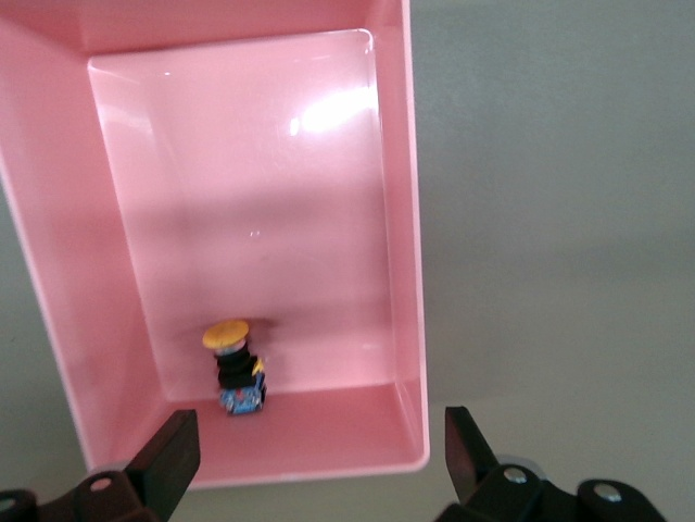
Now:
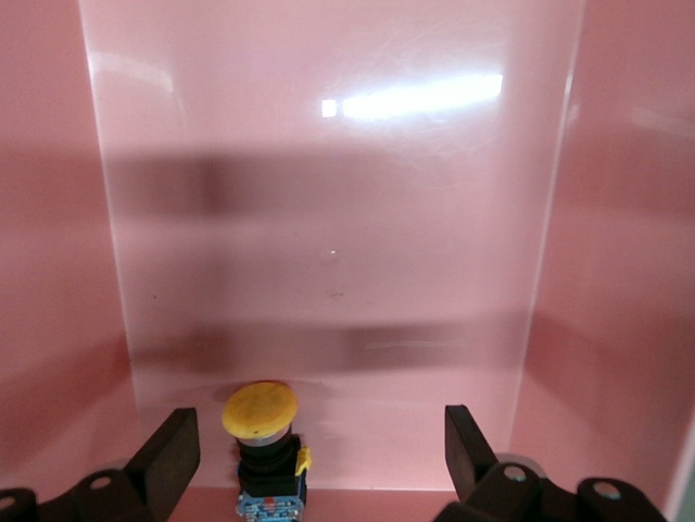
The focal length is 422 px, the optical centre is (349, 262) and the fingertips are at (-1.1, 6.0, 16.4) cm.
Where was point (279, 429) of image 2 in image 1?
[236, 340]
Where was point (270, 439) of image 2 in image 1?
[233, 349]
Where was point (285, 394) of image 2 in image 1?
[240, 324]
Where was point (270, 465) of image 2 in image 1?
[236, 368]
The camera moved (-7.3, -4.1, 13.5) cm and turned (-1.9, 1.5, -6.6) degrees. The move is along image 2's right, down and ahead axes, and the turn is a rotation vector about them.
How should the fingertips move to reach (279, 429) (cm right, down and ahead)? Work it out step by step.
Same point in image 1: (236, 340)
Lens distortion: small
With the camera's turn undone = (236, 340) rotated by (1.9, -1.5, 6.6) degrees = (217, 312)
Disparity in y = 312 − 429 = -117 px
Pixels from centre = 312 − 262 = 50 px
Depth = (focal length × move down − pixels from centre × move ahead) ÷ disparity = (422 × (-4.1) − 50 × 13.5) ÷ (-117) = (-1730.2 − 675) ÷ (-117) = -2405.2 ÷ (-117) = 20.6 cm
Right of the camera = (x − centre x) × depth ÷ focal length = (279 − 349) × 20.6 ÷ 422 = -3.4 cm
Down from the camera = (y − centre y) × depth ÷ focal length = (429 − 262) × 20.6 ÷ 422 = 8.2 cm
From the fingertips = (right, down, depth) − fingertips = (-3.4, 8.2, 20.6) − (-1.1, 6.0, 16.4) = (-2.3, 2.2, 4.2) cm
Is that point where the fingertips would close? no
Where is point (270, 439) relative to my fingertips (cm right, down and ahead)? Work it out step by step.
Same point in image 1: (233, 349)
Lens distortion: small
With the camera's turn undone = (233, 349) rotated by (1.9, -1.5, 6.6) degrees = (213, 321)
Disparity in y = 321 − 439 = -118 px
Pixels from centre = 321 − 262 = 59 px
Depth = (focal length × move down − pixels from centre × move ahead) ÷ disparity = (422 × (-4.1) − 59 × 13.5) ÷ (-118) = (-1730.2 − 796.5) ÷ (-118) = -2526.7 ÷ (-118) = 21.4 cm
Right of the camera = (x − centre x) × depth ÷ focal length = (270 − 349) × 21.4 ÷ 422 = -4.0 cm
Down from the camera = (y − centre y) × depth ÷ focal length = (439 − 262) × 21.4 ÷ 422 = 9.0 cm
From the fingertips = (right, down, depth) − fingertips = (-4.0, 9.0, 21.4) − (-1.1, 6.0, 16.4) = (-2.9, 3.0, 5.0) cm
Is that point where the fingertips would close? no
